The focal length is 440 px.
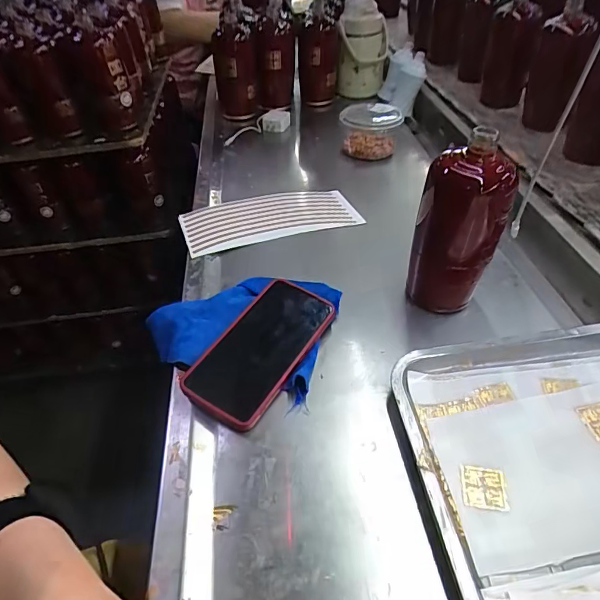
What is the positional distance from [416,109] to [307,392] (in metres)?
0.859

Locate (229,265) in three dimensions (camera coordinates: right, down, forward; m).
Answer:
(-0.100, -0.049, 0.615)

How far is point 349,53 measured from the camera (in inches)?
40.17

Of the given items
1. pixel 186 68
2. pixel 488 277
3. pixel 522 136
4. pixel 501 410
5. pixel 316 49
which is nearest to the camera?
pixel 501 410

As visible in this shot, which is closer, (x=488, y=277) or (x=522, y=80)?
(x=488, y=277)

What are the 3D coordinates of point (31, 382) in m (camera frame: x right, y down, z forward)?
(-0.762, 0.233, 1.235)

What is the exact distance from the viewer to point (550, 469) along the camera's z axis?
0.352 m

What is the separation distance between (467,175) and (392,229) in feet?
1.611

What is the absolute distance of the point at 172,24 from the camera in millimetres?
1383

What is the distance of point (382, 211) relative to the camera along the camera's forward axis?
884mm

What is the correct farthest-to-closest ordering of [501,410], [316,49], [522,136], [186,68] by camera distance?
[186,68] > [316,49] > [522,136] > [501,410]

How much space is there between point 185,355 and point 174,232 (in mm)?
583

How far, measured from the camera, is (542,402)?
1.299ft

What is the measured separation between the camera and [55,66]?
2.552ft

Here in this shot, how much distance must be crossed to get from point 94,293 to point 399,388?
0.916 metres

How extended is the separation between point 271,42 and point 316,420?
977mm

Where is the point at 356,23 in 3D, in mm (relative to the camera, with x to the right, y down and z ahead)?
(131, -636, 1004)

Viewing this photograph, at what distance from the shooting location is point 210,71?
3.625 ft

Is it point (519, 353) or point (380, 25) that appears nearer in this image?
point (519, 353)

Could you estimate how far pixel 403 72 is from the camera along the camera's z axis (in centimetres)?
100.2

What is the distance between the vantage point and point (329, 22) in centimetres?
100.1

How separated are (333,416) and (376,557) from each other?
11.9 cm

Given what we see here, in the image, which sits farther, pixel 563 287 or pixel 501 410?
pixel 563 287
